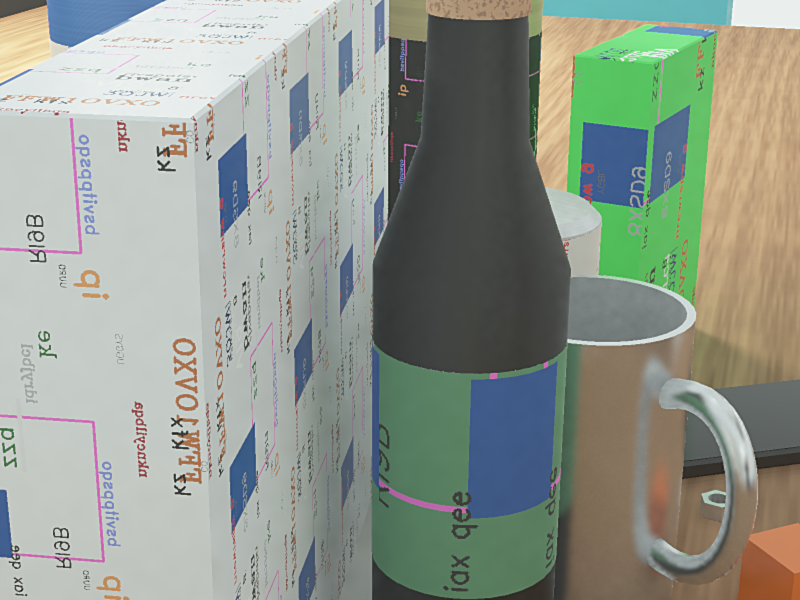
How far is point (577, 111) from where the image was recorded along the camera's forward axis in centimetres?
65.2

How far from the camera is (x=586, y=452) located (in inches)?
18.34

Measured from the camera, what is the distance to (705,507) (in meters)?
0.565

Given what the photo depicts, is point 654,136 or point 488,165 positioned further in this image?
point 654,136

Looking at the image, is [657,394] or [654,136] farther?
[654,136]

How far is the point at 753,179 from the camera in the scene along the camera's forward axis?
1.053 metres

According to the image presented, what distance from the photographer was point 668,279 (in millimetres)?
709

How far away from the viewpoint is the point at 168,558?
0.320 metres

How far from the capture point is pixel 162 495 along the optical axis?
0.315 meters

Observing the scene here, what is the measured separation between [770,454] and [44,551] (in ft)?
1.207

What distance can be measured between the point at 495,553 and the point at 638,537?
0.073 meters

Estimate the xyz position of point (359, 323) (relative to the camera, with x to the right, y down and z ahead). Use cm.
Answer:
(-1.5, 0.9, 51.8)

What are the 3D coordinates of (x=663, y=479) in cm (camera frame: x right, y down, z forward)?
(8.9, 6.1, 47.9)

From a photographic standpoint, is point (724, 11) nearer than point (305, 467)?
No

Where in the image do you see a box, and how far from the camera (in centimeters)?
[645, 149], 64.2 centimeters

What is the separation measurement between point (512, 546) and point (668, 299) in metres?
0.118

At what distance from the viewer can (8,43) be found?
156.2cm
